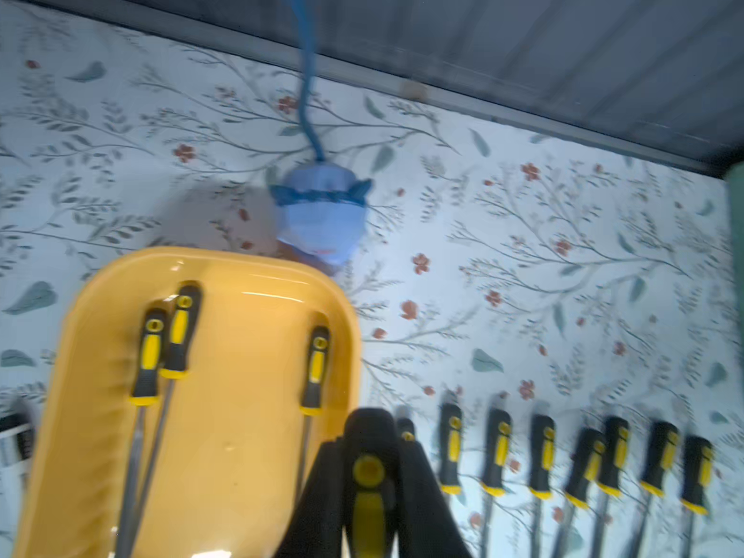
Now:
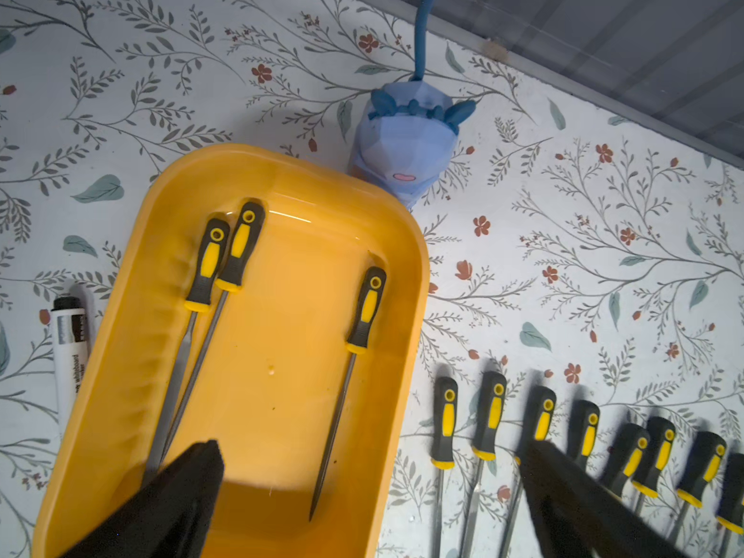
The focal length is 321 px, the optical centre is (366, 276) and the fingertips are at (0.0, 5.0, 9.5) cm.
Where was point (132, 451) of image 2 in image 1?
[96, 557]
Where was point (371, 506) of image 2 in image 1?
out of view
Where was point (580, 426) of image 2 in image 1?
[539, 442]
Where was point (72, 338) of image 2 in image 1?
[18, 458]
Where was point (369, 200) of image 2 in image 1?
[295, 273]
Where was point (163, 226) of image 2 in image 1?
[96, 329]
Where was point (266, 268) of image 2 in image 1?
[211, 346]
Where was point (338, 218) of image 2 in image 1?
[276, 286]
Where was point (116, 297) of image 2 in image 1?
[51, 410]
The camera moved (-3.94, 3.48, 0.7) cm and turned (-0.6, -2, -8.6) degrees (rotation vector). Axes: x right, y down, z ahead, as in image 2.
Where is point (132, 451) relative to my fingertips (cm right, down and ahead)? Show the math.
Same point in image 1: (96, 557)
Lens distortion: small
Corrected for the turn = (96, 557) rotated by (0.6, 2, 8.6) degrees = (80, 502)
Shift in x = 80 - 132 = -52 px
Pixels from centre = 80 - 366 = -286 px
Depth = (focal length × move right - pixels from centre × move ahead) / shift = (321 × (-3.94) - (-286) × 0.7) / (-52) = (-1264.74 - (-200.2)) / (-52) = -1064.54 / (-52) = 20.5 cm
Right of the camera ≈ -15.0 cm
Down from the camera ≈ 10.5 cm
Offset = (right, down, depth) - fingertips = (-15.0, 10.5, 20.5) - (0.0, 5.0, 9.5) = (-15.0, 5.5, 11.0) cm
Between the fingers? no
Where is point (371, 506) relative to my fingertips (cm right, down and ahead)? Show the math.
Same point in image 1: out of view, so can't triangulate
Depth by eye ≈ 18.0 cm
Right of the camera ≈ 0.3 cm
Down from the camera ≈ 12.1 cm
Offset = (right, down, depth) - fingertips = (0.3, 12.1, 18.0) - (0.0, 5.0, 9.5) = (0.3, 7.1, 8.5) cm
Between the fingers? no
